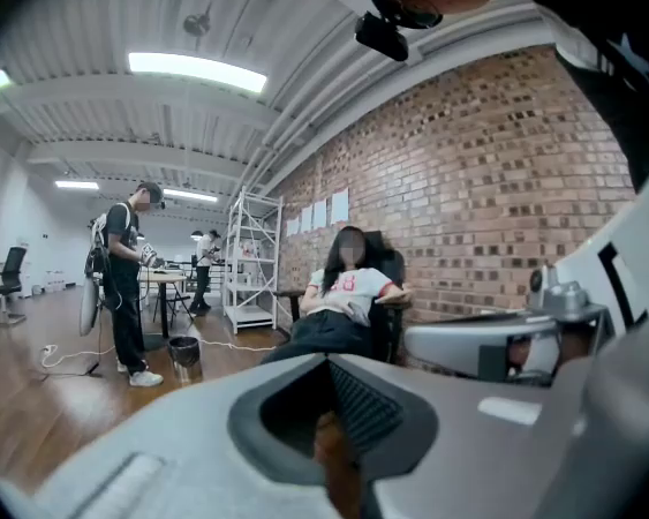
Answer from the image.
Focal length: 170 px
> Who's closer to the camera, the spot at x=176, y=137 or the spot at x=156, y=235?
The spot at x=176, y=137.
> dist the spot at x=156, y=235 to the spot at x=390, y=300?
Approximately 5.28 meters.
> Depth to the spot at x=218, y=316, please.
Approximately 2.49 meters.
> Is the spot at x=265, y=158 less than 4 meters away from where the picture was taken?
Yes.
